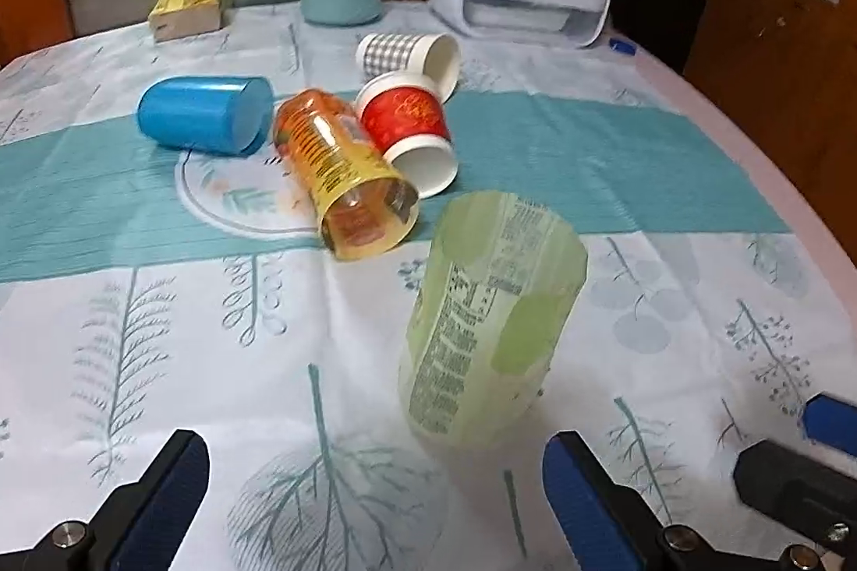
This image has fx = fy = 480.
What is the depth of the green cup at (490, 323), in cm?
18.0
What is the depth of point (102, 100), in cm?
45.0
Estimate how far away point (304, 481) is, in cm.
21.0
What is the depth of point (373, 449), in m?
0.221
